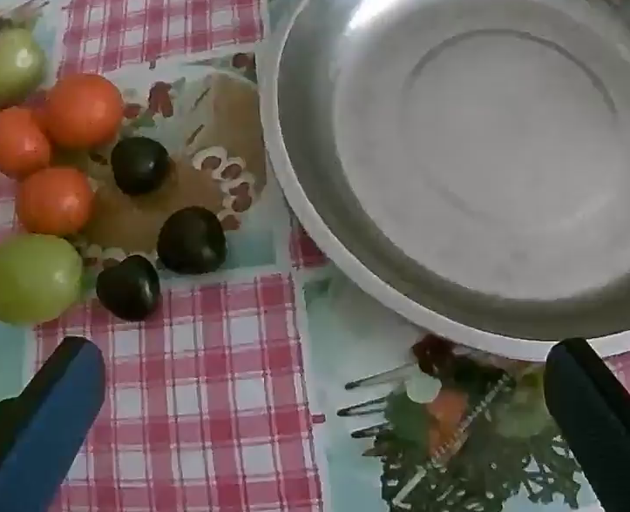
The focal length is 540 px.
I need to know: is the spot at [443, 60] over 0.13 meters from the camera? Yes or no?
Yes

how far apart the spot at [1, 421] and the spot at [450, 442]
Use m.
0.157 meters

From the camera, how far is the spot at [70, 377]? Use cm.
9.1 centimeters

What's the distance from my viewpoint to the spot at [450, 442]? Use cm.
18.8 centimeters

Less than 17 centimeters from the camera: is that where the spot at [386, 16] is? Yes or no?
No

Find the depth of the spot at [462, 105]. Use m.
0.235 meters

